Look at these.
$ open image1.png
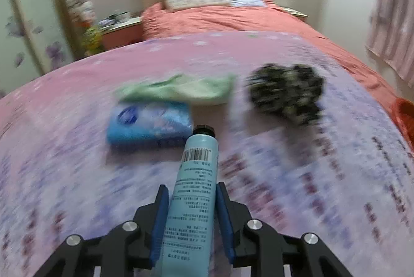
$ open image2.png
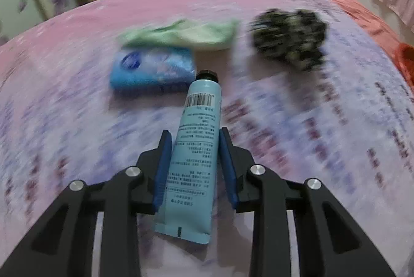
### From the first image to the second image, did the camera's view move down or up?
down

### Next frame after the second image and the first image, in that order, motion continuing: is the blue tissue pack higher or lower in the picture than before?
lower

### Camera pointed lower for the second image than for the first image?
yes

